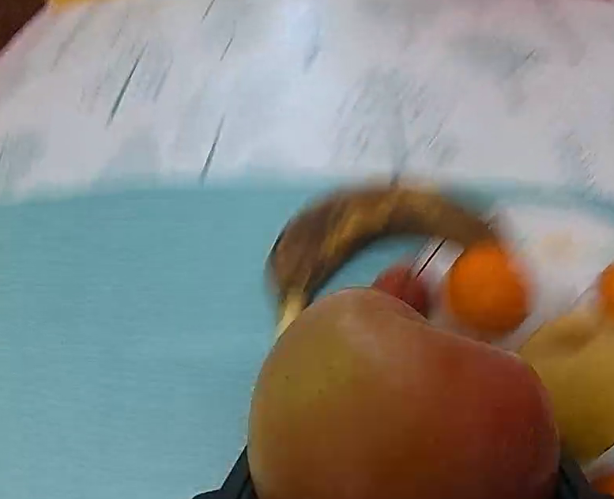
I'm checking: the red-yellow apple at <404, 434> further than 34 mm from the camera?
Yes
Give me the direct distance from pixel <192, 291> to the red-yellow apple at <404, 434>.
They're about 20.8 cm apart.
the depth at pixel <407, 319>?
The camera is 9.1 cm from pixel <407, 319>.
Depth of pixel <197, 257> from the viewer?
Looks like 27.7 cm.
